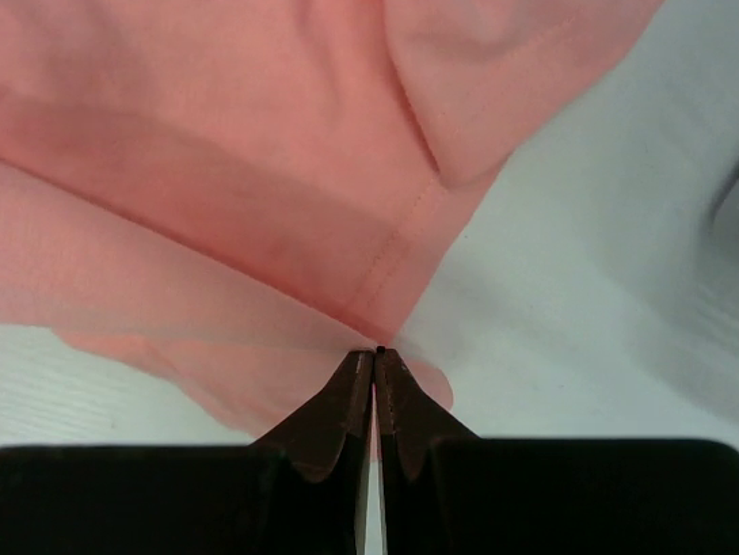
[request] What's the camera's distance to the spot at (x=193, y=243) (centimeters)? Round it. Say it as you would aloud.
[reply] Eighteen centimetres
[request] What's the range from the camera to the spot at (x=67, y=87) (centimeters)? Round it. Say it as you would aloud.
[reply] Fifteen centimetres
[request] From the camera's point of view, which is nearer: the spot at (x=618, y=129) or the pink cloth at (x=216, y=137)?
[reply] The pink cloth at (x=216, y=137)
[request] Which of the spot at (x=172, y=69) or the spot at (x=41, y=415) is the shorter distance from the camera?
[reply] The spot at (x=172, y=69)
